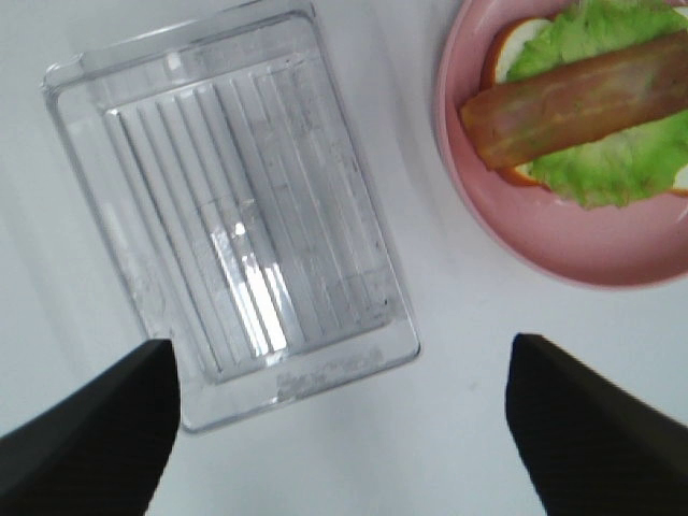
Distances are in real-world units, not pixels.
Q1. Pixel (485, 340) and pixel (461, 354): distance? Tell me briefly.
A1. ~0.7 in

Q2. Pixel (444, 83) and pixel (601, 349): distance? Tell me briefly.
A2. ~7.7 in

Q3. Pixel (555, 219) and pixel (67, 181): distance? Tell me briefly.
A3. ~11.2 in

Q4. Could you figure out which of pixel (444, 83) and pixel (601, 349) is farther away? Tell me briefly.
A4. I'd go with pixel (601, 349).

